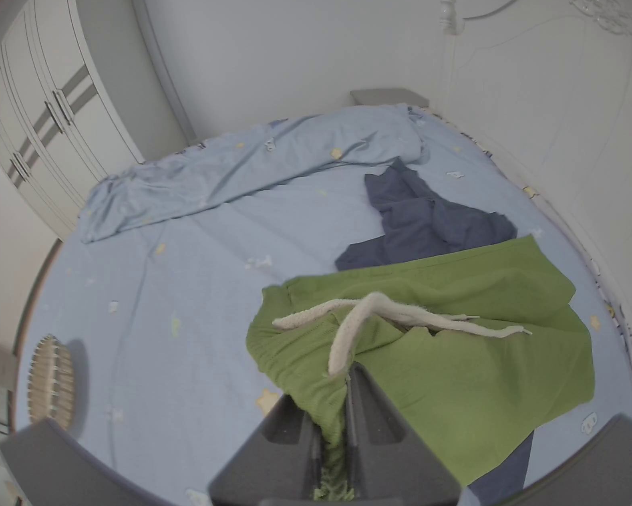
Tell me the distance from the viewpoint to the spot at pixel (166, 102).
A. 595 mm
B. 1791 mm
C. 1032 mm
C. 1032 mm
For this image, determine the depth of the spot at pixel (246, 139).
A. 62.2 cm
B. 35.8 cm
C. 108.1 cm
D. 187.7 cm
A. 62.2 cm
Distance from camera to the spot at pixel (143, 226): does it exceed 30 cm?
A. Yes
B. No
A. Yes
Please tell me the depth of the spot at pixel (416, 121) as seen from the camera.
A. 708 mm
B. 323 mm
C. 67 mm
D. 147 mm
A. 708 mm
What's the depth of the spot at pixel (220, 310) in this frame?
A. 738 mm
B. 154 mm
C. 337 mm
C. 337 mm
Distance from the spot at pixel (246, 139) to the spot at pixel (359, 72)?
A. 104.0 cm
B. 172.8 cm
A. 104.0 cm
